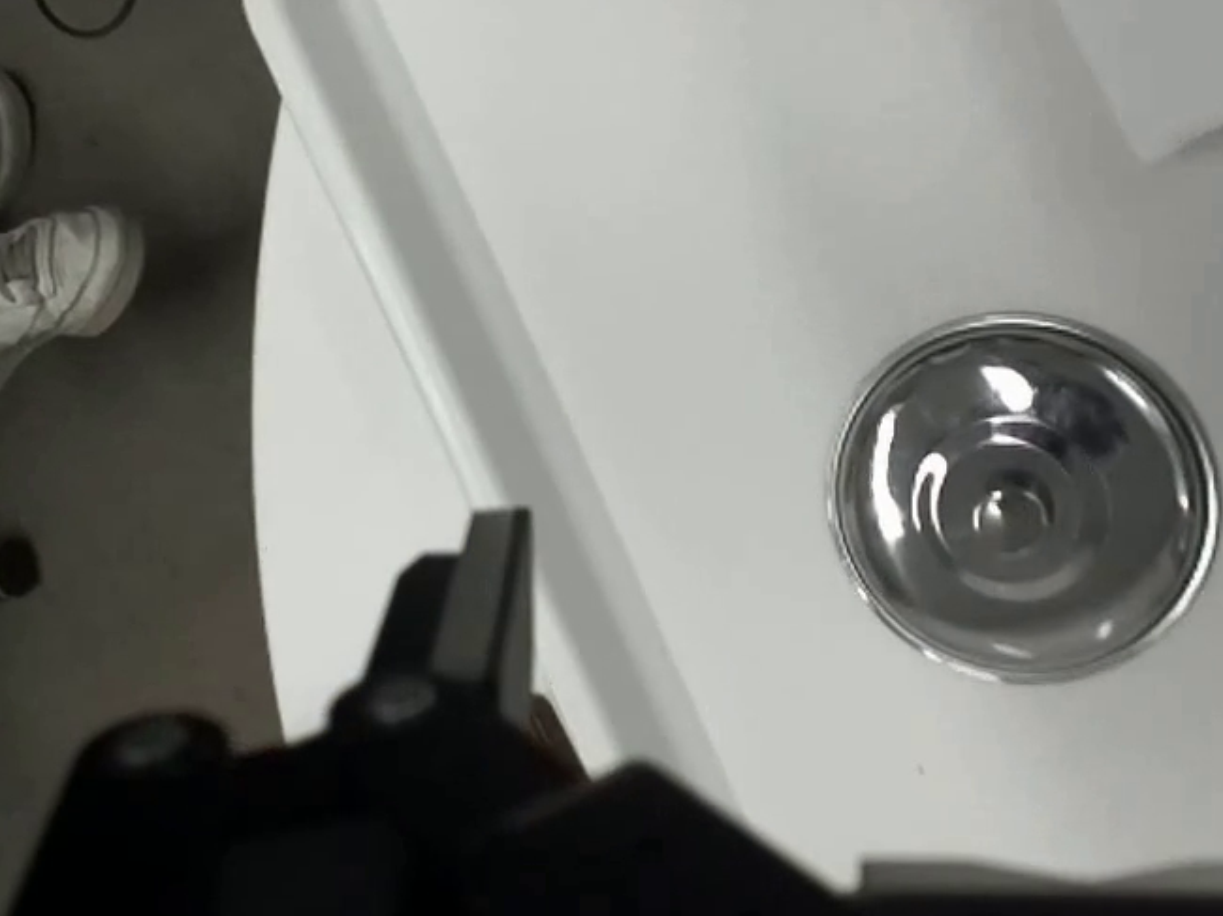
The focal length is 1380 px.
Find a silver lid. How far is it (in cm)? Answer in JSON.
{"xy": [1020, 467], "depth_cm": 34.7}
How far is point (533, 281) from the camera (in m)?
0.39
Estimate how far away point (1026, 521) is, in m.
0.35
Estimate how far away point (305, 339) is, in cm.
42.2
